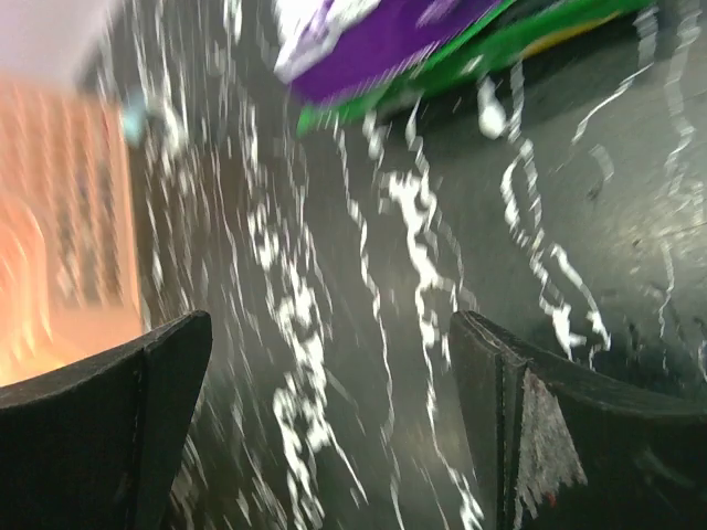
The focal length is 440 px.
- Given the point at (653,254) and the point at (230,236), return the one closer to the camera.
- The point at (653,254).
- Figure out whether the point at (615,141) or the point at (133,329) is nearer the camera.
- The point at (615,141).
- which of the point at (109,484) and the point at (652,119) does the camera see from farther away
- The point at (652,119).
